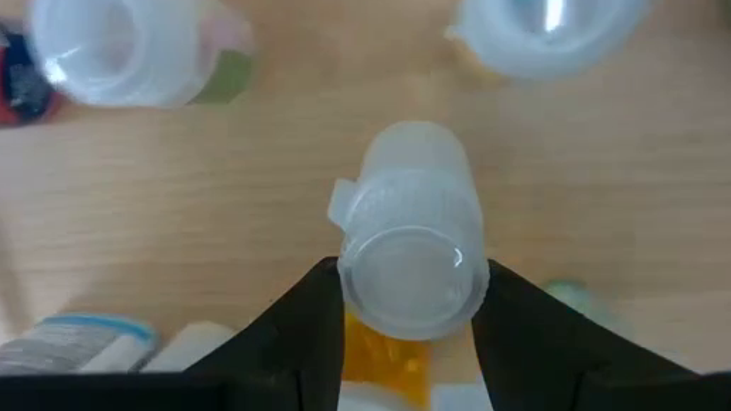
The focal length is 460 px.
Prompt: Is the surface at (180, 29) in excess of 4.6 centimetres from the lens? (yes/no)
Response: Yes

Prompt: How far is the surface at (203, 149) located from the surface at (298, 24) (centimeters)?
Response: 5.9

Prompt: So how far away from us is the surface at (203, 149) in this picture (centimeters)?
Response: 17.5

